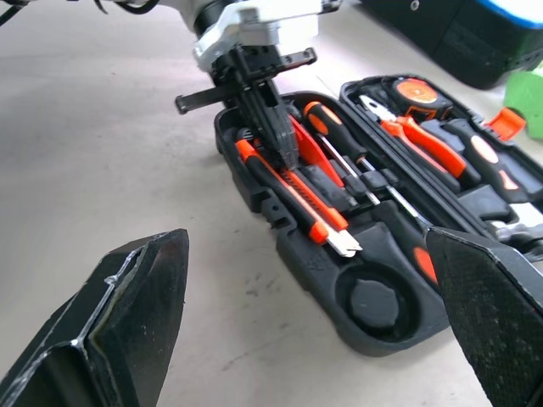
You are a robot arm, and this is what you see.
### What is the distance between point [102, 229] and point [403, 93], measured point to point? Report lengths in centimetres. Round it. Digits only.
34

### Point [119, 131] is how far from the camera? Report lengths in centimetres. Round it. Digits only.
32

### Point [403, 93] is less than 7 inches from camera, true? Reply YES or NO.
NO.

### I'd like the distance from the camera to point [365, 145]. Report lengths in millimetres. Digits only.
325

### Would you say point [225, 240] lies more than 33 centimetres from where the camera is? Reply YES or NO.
NO.

